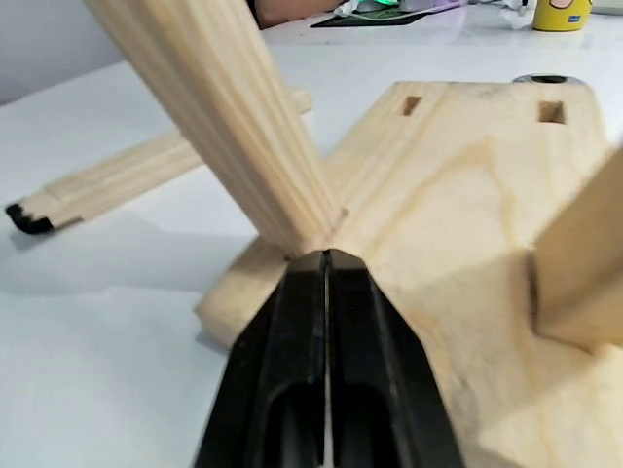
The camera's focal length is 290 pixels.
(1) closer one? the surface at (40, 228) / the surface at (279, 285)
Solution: the surface at (279, 285)
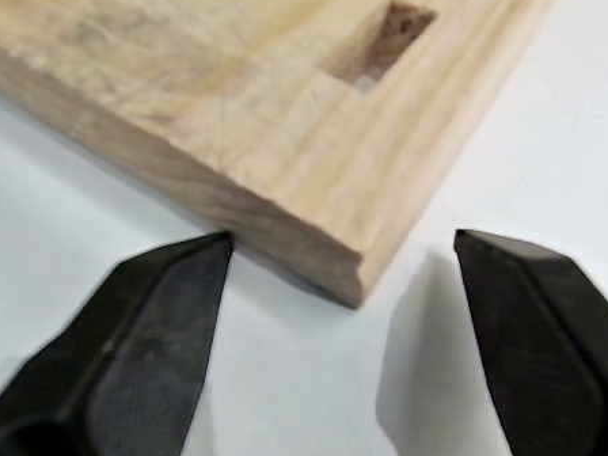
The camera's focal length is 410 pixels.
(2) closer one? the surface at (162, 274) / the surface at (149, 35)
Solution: the surface at (162, 274)
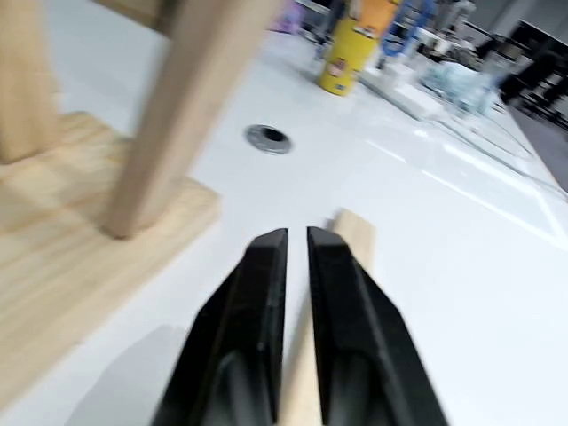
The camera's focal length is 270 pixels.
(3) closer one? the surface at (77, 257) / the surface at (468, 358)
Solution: the surface at (77, 257)
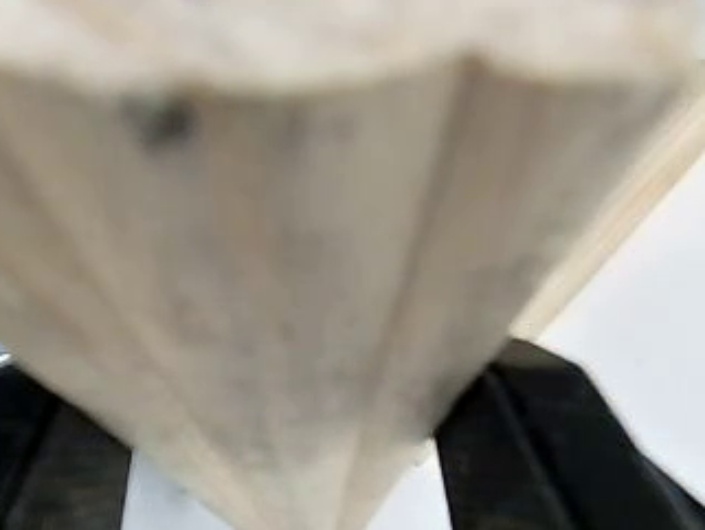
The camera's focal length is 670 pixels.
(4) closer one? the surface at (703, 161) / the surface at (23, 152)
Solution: the surface at (23, 152)
